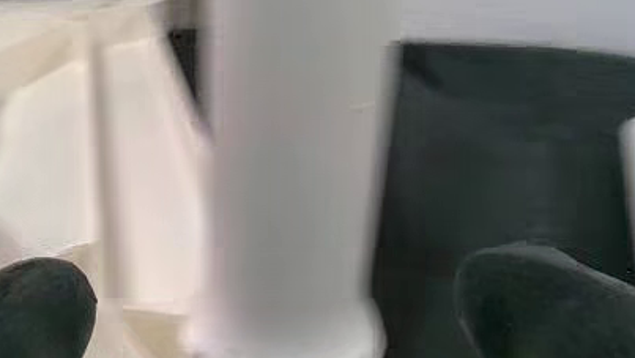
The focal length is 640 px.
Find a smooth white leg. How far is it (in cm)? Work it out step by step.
Location: (284, 339)
Opposite edges: (210, 192), (374, 198)
Apparent size = sqrt((374 - 210)^2 + (198 - 192)^2) = 164 px
Physical size: about 3.7 cm
Depth = focal length * physical size / apparent size = 640 * 3.7 / 164 = 14.4 cm
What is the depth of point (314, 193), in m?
0.131
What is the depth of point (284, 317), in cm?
14.5
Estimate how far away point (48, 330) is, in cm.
8.1
